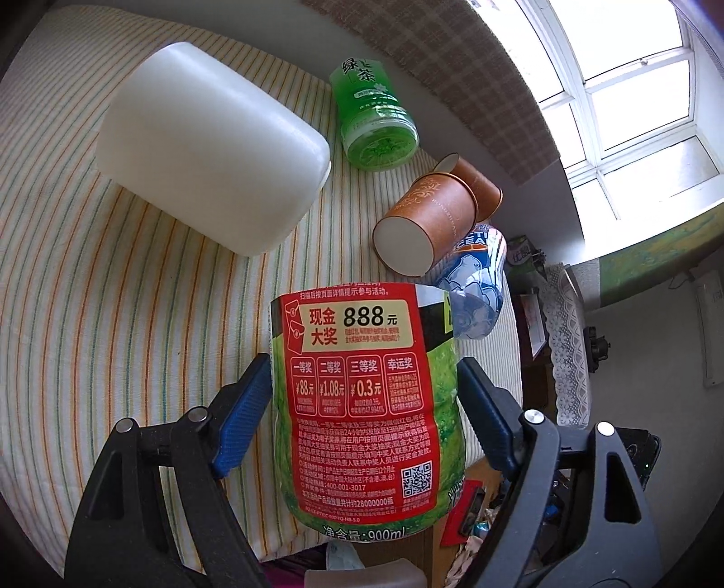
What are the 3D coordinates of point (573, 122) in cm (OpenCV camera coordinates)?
(121.9, -95.5, 105.1)

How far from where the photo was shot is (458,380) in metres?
0.105

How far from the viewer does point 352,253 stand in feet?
0.667

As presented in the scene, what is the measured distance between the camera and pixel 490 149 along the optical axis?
16.22 inches

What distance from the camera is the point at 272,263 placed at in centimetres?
15.6

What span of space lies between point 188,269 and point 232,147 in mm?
68

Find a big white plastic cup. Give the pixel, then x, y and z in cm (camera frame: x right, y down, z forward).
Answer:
[213, 145], at (-5.3, -5.0, 8.0)

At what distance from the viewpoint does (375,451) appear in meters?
0.074

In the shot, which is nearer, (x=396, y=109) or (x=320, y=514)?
(x=320, y=514)

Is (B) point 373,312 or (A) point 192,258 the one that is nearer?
(B) point 373,312

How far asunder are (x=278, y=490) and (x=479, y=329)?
193 mm

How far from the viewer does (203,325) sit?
4.65 inches

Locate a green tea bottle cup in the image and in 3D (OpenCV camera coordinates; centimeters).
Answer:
[373,120], at (0.9, -13.0, 19.1)

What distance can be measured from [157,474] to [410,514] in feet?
0.287

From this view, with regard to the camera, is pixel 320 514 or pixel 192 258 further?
pixel 192 258

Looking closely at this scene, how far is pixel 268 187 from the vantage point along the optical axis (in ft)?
0.313

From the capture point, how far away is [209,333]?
4.68 inches

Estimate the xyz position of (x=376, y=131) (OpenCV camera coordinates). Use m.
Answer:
(0.011, -0.122, 0.195)

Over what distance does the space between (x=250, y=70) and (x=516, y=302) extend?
2.514 ft
